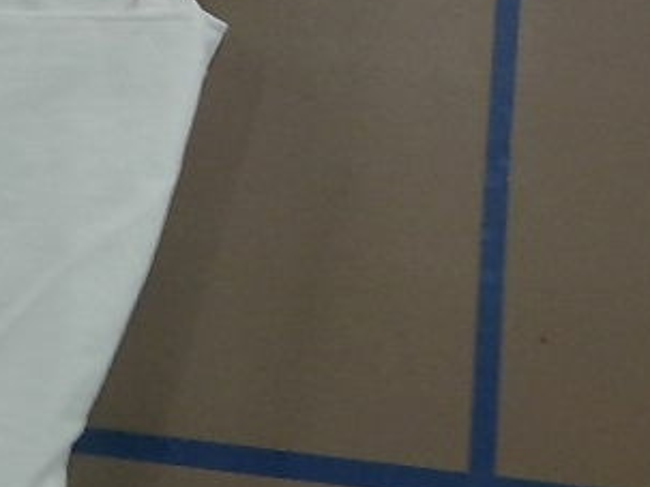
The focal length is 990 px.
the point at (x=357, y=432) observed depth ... 0.386 meters
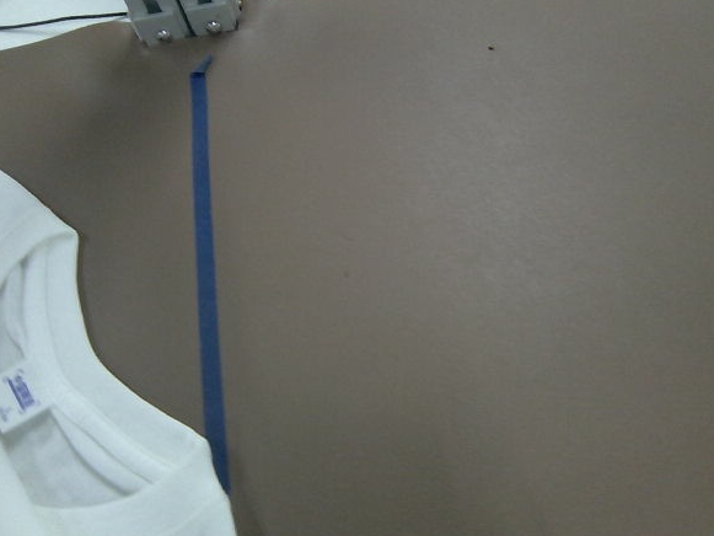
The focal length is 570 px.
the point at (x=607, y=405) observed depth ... 0.253 meters
